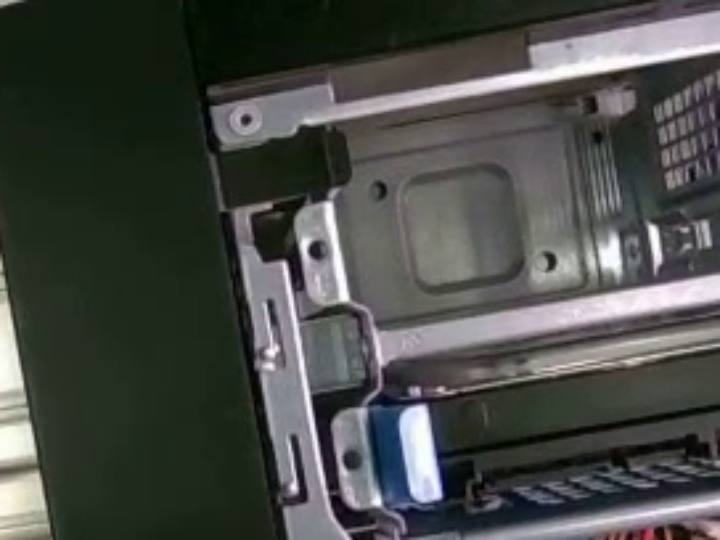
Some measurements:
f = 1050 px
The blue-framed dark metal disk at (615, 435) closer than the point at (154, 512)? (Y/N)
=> N.
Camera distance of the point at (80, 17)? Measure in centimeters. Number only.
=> 16.3
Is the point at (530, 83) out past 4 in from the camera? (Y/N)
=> Y.
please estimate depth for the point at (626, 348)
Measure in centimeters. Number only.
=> 19.5
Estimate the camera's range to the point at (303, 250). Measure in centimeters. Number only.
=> 18.0
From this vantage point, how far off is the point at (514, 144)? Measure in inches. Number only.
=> 13.8
